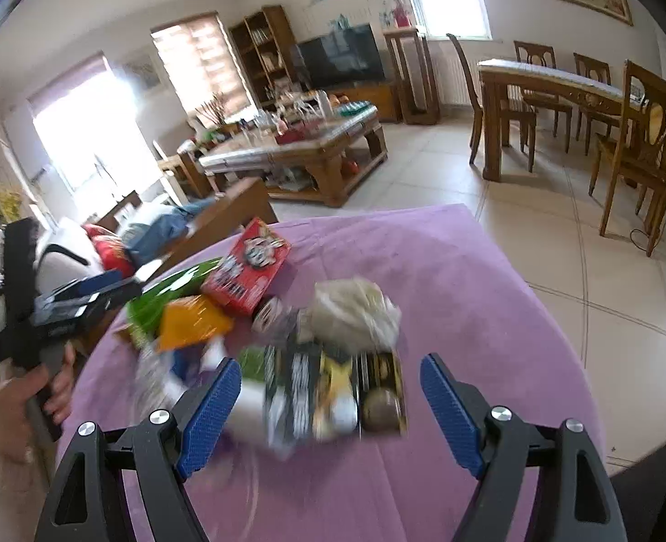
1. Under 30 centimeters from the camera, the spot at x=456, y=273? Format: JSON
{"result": true}
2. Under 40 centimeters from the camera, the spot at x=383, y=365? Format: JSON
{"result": true}
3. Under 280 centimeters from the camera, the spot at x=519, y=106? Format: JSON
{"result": true}
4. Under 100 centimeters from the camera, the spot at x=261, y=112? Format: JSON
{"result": false}
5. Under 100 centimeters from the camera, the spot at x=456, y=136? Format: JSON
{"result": false}
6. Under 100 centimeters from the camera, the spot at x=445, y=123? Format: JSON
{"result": false}
